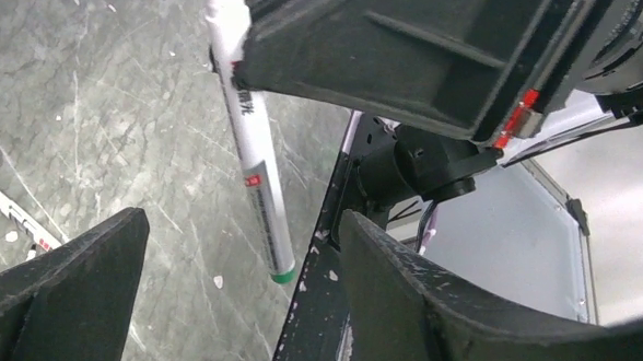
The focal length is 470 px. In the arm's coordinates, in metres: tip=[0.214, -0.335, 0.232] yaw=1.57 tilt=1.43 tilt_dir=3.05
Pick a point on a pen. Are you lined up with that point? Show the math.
Pen: pixel (225, 11)
Where the gripper would land if lowered straight down: (241, 218)
Offset right in the picture ≈ -0.037 m
Offset up in the picture ≈ 0.023 m
Picture right, in the arm's axes = (cos(yaw), sin(yaw)) = (cos(1.57), sin(1.57)) = (0.001, 1.000)
Picture up, in the arm's axes = (-sin(yaw), cos(yaw)) = (-1.000, 0.001)
Move = offset right × picture right + offset up × picture up = -0.037 × (0.001, 1.000) + 0.023 × (-1.000, 0.001) = (-0.023, -0.037) m
New position = tip + move = (0.214, -0.335) + (-0.023, -0.037) = (0.191, -0.372) m
Length of the move = √((-0.023)² + (-0.037)²) = 0.044 m
Lined up (within 0.02 m)? 0.044 ≥ 0.02, so no
